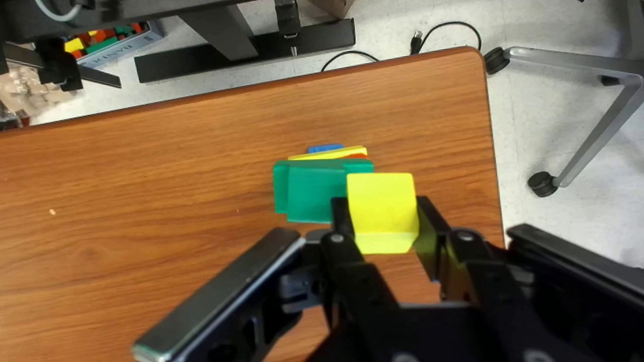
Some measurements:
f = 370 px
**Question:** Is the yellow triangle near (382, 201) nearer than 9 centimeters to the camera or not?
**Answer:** nope

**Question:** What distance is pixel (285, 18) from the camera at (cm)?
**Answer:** ~36.2 centimeters

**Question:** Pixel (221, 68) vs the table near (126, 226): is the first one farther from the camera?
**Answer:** yep

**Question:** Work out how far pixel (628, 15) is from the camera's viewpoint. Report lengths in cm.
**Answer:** ~105.4 centimeters

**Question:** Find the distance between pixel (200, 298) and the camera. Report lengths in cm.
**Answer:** ~9.4 centimeters

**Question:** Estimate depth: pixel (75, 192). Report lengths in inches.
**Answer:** ~13.3 inches

